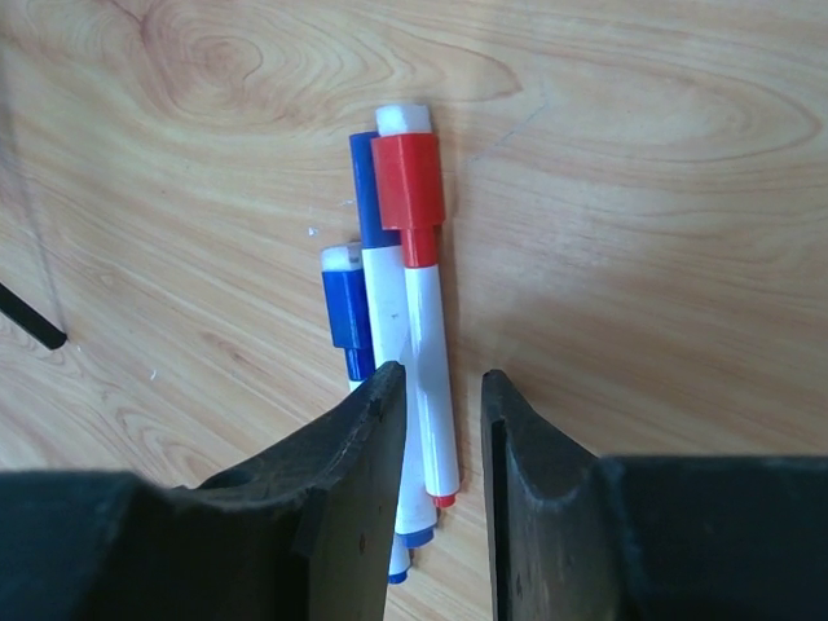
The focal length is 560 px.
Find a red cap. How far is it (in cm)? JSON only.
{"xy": [406, 152], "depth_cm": 13.4}
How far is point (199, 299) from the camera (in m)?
0.213
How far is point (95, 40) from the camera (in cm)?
21.0
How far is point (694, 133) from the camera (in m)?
0.113
